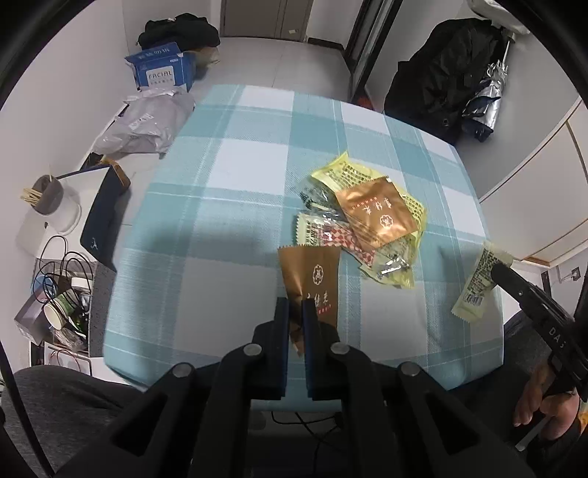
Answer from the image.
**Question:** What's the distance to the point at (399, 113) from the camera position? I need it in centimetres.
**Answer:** About 46.9 centimetres from the camera.

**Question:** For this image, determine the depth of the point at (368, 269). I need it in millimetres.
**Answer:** Depth: 192 millimetres.

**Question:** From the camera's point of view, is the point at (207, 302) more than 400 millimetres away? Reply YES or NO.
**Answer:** NO

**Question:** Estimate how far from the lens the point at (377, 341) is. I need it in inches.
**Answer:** Around 6.8 inches.

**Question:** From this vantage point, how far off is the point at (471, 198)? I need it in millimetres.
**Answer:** 269 millimetres, roughly.

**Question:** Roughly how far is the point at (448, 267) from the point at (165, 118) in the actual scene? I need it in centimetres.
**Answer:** That's roughly 92.1 centimetres.

